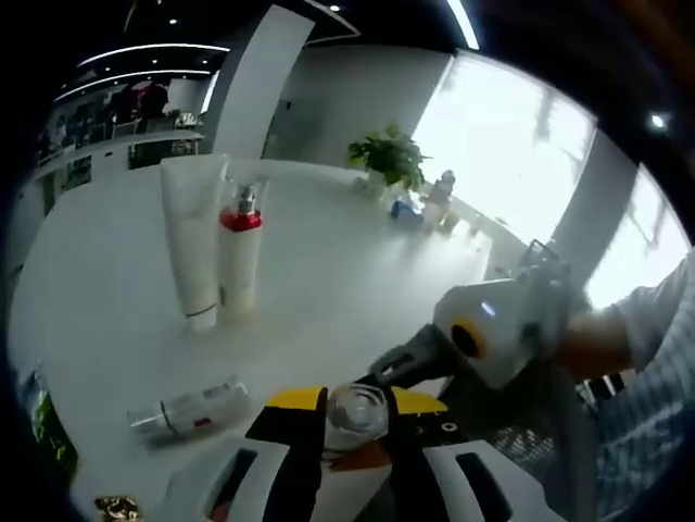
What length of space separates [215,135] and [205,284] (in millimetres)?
2506

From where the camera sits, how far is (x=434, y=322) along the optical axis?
158 mm

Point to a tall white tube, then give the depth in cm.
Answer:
(193, 237), 15.2 cm

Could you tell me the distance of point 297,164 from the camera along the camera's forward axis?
1061 mm

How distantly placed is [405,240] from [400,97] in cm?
199.6

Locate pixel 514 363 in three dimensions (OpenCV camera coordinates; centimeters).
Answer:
(8.7, 4.6, 10.1)

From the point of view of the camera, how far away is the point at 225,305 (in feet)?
0.793

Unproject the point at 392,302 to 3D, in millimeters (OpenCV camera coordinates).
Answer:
(59, 36, 388)

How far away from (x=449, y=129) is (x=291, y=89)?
214.2 centimetres

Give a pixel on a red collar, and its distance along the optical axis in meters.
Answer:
(241, 221), 0.188 meters

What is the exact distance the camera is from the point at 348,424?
119 millimetres

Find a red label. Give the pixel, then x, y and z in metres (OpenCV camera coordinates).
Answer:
[202,422], at (-0.130, 0.118, 0.132)

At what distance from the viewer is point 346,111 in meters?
2.011

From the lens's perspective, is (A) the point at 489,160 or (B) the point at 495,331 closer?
(B) the point at 495,331

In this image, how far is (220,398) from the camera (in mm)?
147

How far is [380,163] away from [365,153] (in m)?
0.095

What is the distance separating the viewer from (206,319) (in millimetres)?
213

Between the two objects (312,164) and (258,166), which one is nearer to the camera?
(258,166)

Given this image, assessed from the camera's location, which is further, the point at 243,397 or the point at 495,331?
the point at 243,397

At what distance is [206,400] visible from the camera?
0.454 ft
